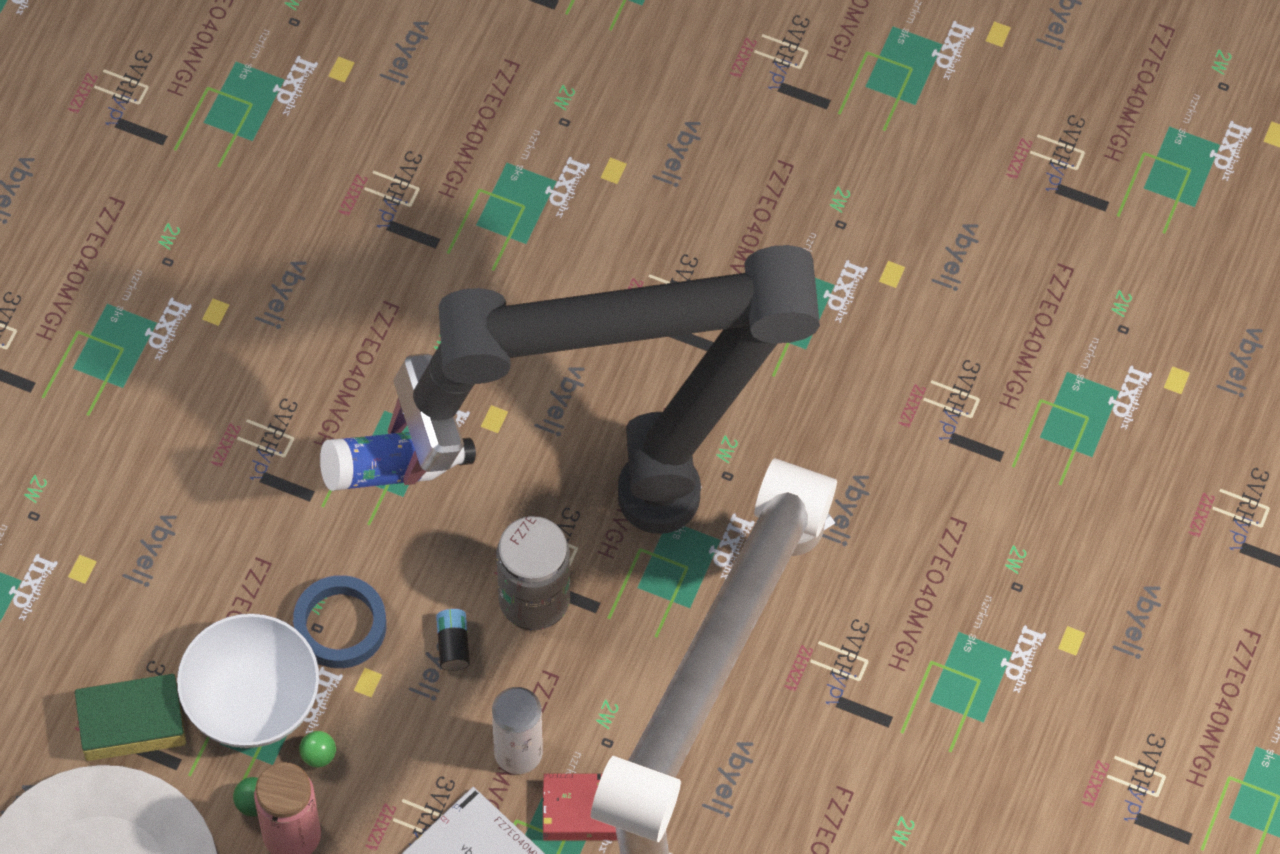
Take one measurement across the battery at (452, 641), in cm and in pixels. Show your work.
Physical size ≈ 6.8 cm
Edges: (450, 609), (455, 670)
Size in the image = √((455 - 450)² + (670 - 609)²) = 61 px
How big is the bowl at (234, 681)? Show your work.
Physical size ≈ 15.3 cm
Edges: (178, 681), (318, 681)
Size in the image = 318 - 178 = 140 px
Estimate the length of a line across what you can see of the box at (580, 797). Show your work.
Physical size ≈ 7.3 cm
Edges: (580, 774), (580, 840)
Size in the image = 840 - 774 = 66 px
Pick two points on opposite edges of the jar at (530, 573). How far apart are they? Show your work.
Physical size ≈ 7.8 cm
Edges: (497, 573), (569, 573)
Size in the image = 569 - 497 = 72 px
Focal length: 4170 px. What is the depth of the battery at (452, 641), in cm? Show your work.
Depth = focal length · physical size / size in the image = 4170 · 6.8 / 61 = 464.9 cm
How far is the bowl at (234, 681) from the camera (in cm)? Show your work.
Depth = focal length · physical size / size in the image = 4170 · 15.3 / 140 = 455.7 cm
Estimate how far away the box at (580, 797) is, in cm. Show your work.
Depth = focal length · physical size / size in the image = 4170 · 7.3 / 66 = 461.2 cm
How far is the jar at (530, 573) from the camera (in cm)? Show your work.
Depth = focal length · physical size / size in the image = 4170 · 7.8 / 72 = 451.8 cm
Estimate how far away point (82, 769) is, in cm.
455.9
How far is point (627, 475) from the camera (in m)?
4.695
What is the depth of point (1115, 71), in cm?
496.6
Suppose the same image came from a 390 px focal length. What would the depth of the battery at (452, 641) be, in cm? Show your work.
Depth = focal length · physical size / size in the image = 390 · 6.8 / 61 = 43.5 cm
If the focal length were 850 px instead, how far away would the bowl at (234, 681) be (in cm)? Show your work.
Depth = focal length · physical size / size in the image = 850 · 15.3 / 140 = 92.9 cm
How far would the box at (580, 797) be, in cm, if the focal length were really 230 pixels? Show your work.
Depth = focal length · physical size / size in the image = 230 · 7.3 / 66 = 25.4 cm
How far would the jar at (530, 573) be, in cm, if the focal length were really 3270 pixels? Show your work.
Depth = focal length · physical size / size in the image = 3270 · 7.8 / 72 = 354.2 cm
